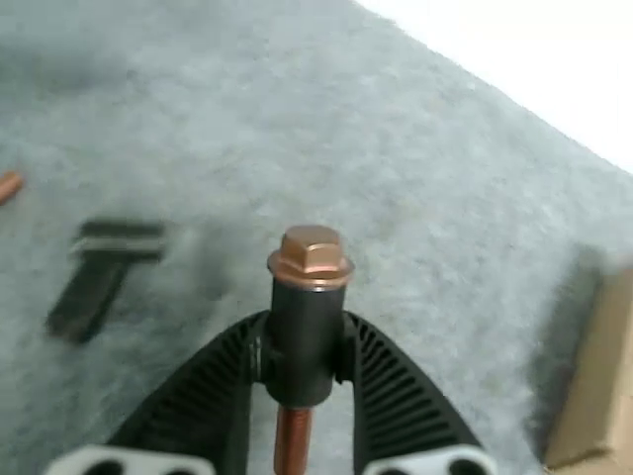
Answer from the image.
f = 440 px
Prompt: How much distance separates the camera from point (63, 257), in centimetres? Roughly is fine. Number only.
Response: 19

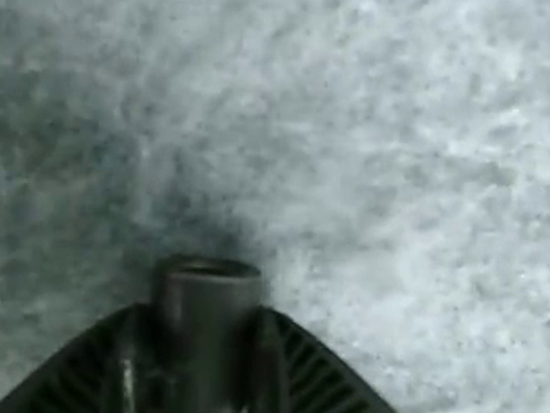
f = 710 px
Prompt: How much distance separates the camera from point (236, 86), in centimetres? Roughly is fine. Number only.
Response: 12

